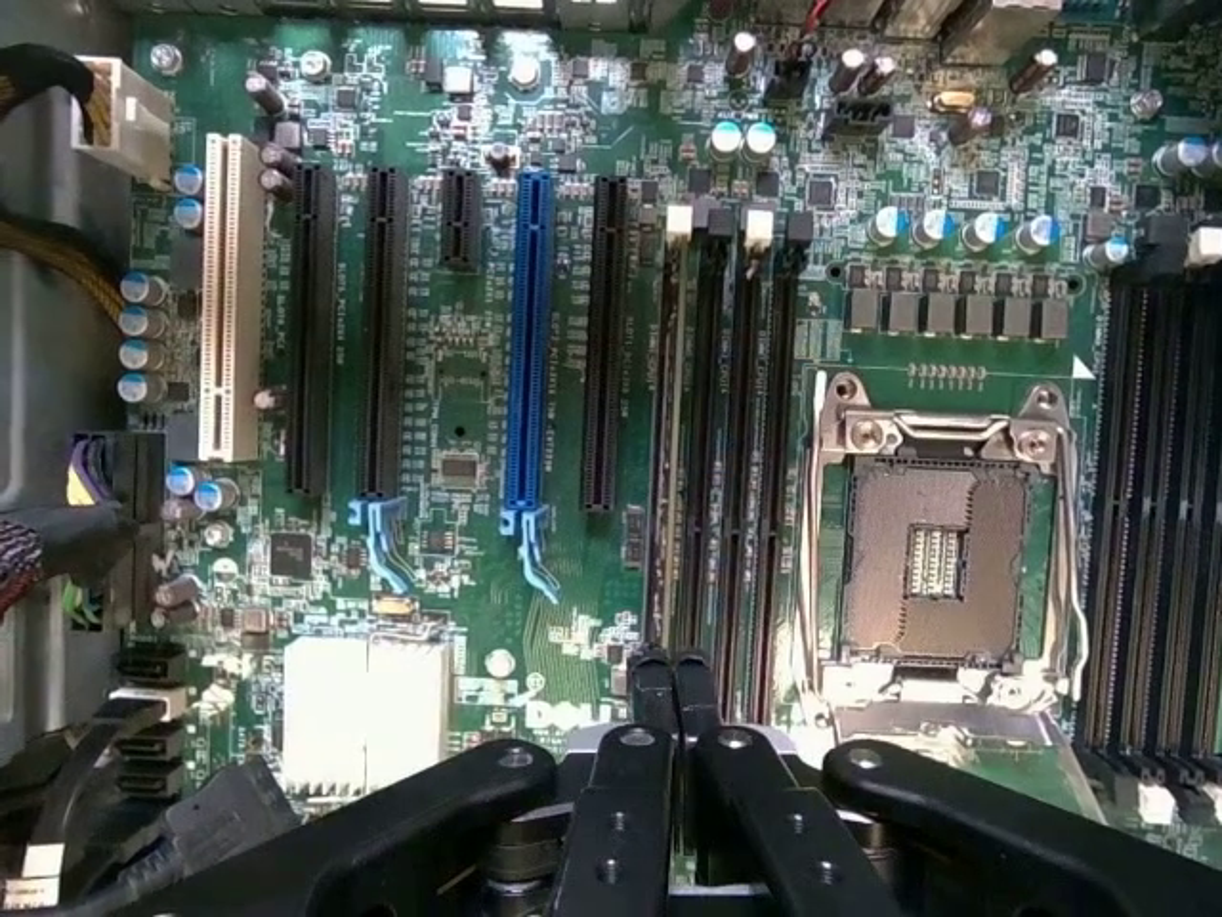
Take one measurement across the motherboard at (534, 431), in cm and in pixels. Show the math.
Real span ≈ 26.3 cm
Edge pixels: (161, 431), (1100, 431)
Apparent span = 1100 - 161 = 939 px
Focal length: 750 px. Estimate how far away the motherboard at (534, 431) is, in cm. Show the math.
Distance = focal length * real span / apparent span = 750 * 26.3 / 939 = 21.0 cm
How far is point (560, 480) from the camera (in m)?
0.211
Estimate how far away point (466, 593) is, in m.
0.214
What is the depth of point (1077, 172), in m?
0.204
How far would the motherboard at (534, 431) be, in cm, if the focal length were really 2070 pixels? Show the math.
Distance = focal length * real span / apparent span = 2070 * 26.3 / 939 = 58.0 cm
